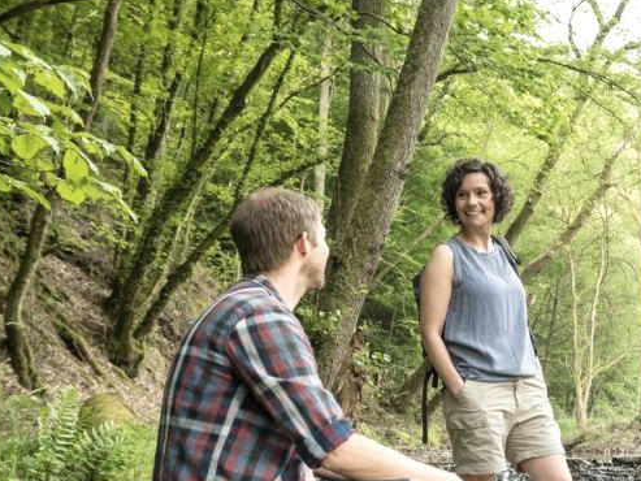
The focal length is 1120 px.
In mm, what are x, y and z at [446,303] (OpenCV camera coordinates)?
(520, 258, 4618)

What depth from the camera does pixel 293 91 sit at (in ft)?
44.7

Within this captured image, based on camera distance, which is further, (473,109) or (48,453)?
(473,109)

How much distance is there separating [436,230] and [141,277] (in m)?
13.0

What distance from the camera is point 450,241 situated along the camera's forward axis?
4.86 m

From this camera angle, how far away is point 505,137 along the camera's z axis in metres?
22.0

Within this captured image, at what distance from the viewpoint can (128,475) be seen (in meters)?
5.18

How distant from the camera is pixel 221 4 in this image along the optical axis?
11694mm

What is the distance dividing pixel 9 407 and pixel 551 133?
19.7 feet

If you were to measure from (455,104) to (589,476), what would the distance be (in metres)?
4.99

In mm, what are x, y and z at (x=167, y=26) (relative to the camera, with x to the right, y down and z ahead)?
(-1430, -2107, 11867)

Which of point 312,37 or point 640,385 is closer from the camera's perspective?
point 312,37

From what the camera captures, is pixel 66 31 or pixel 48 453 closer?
pixel 48 453

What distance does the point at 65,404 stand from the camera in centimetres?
620

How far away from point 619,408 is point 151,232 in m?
27.1

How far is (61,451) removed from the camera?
5.52 metres

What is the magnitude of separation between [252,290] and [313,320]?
3.50 metres

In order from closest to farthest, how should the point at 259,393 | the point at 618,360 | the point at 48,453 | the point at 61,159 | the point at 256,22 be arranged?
the point at 259,393 → the point at 61,159 → the point at 48,453 → the point at 256,22 → the point at 618,360

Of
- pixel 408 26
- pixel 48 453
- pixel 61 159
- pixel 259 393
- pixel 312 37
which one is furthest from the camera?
pixel 408 26

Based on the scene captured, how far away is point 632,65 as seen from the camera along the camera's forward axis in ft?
48.7

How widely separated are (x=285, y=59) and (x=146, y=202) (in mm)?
2189

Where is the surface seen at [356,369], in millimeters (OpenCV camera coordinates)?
(383, 1274, 11233)

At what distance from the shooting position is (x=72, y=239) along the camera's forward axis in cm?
1351
